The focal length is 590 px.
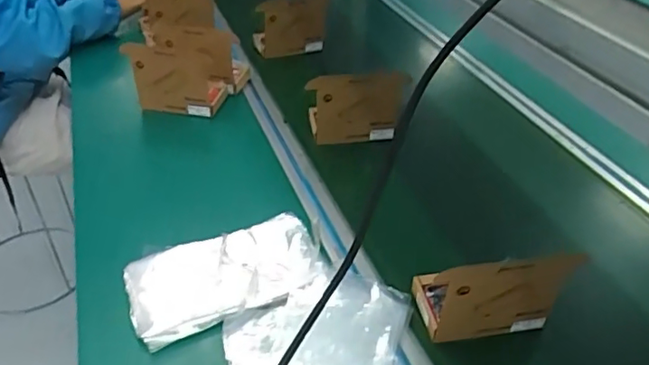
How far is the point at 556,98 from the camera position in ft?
4.263

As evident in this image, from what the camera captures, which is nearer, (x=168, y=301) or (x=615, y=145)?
(x=168, y=301)

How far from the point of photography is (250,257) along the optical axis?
2.307 ft

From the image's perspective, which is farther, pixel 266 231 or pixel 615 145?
pixel 615 145

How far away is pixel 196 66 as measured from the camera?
3.281 ft

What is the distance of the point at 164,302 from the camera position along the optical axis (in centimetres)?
64.1

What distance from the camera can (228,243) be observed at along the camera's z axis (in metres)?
0.717

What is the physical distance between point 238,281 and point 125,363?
0.477 feet

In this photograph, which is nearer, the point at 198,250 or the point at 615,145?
the point at 198,250

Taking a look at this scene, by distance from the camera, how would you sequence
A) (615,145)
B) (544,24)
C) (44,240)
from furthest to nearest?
(44,240) → (615,145) → (544,24)

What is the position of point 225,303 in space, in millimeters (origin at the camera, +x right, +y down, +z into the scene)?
(-109, 133, 647)

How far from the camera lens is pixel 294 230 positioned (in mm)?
738

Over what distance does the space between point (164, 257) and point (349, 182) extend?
0.409m

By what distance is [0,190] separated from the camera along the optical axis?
1.771m

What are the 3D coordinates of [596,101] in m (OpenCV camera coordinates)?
(0.605, -0.180, 1.307)

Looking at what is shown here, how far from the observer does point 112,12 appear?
121.3 centimetres

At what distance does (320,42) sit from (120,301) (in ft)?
2.438

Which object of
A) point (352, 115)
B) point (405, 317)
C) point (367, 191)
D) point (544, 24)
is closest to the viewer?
point (544, 24)

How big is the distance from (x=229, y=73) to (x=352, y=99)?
0.263 meters

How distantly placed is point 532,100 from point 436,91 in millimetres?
218

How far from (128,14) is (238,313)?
0.836 meters

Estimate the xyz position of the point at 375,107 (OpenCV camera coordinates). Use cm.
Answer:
(7.9, -11.7, 90.8)

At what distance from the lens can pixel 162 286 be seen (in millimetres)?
661
